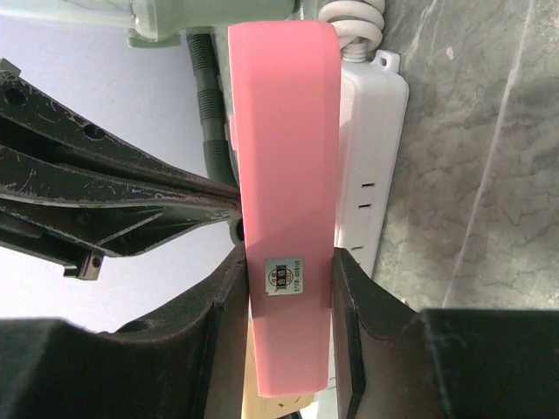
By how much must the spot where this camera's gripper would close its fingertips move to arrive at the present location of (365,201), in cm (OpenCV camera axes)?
(4.0, -2.2, 5.3)

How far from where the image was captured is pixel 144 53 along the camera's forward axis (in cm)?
74.9

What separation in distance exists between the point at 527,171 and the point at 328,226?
0.232 feet

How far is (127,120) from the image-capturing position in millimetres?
753

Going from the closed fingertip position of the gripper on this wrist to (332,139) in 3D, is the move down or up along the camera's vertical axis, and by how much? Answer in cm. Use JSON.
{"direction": "up", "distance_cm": 3.9}

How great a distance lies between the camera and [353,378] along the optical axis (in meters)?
0.080

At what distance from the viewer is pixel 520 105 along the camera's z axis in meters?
0.121

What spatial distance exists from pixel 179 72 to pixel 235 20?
0.517 m

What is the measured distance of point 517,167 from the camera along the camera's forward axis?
4.94 inches

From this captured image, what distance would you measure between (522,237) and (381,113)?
85 mm

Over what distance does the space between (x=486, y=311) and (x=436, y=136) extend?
0.487 feet

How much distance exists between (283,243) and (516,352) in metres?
0.097

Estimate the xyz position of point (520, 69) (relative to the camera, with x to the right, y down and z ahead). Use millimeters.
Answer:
(81, -47, 120)

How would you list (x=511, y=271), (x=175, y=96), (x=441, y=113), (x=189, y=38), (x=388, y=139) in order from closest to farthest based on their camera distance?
(x=511, y=271), (x=441, y=113), (x=388, y=139), (x=189, y=38), (x=175, y=96)

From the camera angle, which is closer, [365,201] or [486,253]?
[486,253]

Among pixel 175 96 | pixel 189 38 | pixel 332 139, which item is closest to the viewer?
pixel 332 139

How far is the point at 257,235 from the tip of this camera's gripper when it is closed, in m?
0.031

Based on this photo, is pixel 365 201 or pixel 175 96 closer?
pixel 365 201

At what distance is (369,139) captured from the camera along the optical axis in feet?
0.601

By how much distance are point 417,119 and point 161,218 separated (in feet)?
0.477

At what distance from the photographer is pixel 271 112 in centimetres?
10.6

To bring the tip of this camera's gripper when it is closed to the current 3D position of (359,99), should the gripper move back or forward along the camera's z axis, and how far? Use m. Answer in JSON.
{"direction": "forward", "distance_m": 0.022}

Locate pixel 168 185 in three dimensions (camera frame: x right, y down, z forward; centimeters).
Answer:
(-5.7, -1.2, 20.1)

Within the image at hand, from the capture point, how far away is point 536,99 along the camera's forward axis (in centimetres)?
11.5

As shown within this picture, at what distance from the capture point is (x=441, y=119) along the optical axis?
160 mm

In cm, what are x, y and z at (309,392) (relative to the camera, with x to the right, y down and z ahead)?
(1.3, 7.6, 15.6)

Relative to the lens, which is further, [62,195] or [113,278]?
[113,278]
